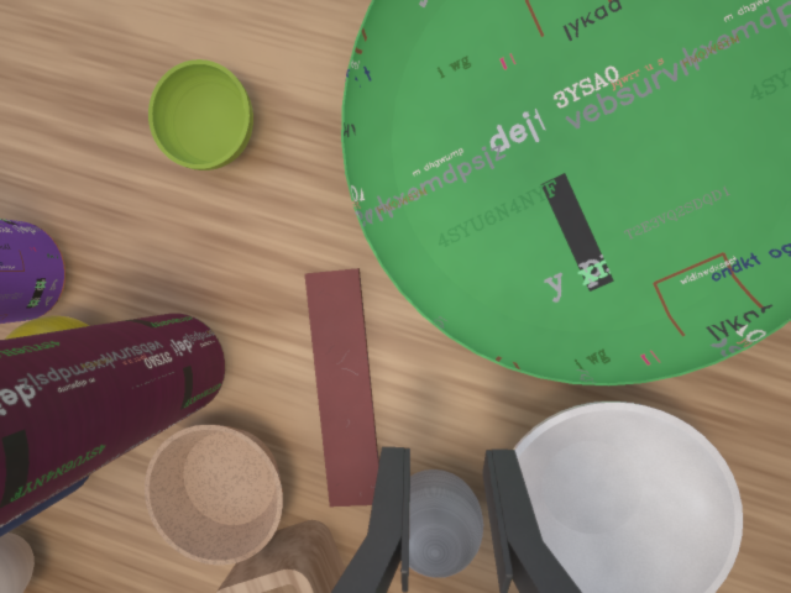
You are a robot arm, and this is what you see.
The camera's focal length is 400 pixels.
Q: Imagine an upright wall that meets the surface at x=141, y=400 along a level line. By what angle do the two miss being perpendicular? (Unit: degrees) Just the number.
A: 90
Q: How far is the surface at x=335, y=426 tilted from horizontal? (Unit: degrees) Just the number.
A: 0
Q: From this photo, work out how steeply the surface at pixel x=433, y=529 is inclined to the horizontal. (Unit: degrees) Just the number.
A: 24
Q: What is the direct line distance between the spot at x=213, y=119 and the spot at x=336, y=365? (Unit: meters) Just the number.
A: 0.137
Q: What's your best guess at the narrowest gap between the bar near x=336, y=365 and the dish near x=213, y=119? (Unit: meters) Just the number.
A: 0.064
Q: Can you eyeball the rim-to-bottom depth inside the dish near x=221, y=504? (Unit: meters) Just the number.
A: 0.016
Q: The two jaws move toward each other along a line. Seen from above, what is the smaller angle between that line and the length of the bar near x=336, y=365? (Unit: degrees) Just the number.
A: 85
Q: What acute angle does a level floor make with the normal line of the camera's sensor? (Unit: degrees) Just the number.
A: 83
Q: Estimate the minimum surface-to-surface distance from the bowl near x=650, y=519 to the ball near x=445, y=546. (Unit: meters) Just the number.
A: 0.005
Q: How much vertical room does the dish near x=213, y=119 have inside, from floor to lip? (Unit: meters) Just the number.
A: 0.011
